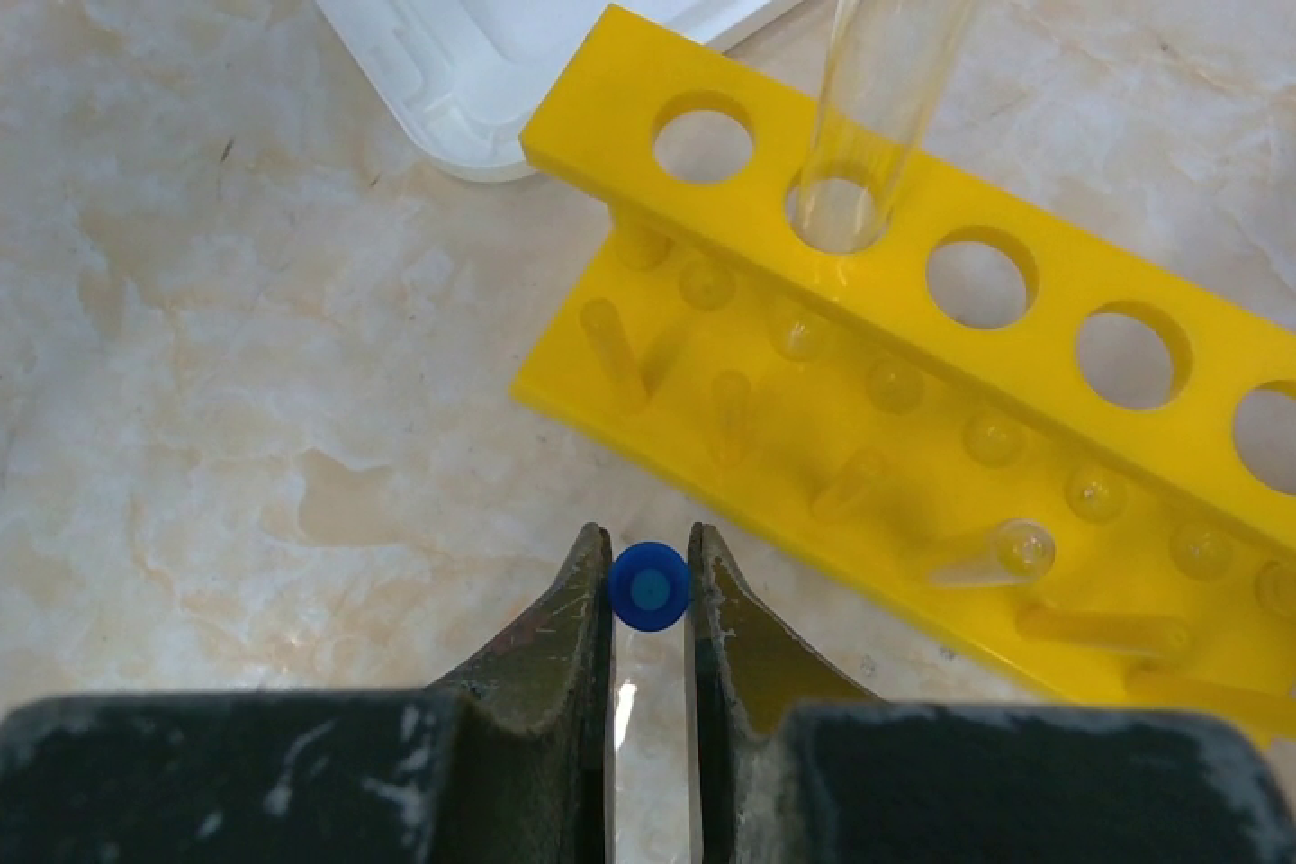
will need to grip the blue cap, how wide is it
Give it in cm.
Close to 1.2 cm.
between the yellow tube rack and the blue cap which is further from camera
I think the yellow tube rack.
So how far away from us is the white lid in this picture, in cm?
Roughly 26.2 cm from the viewpoint.
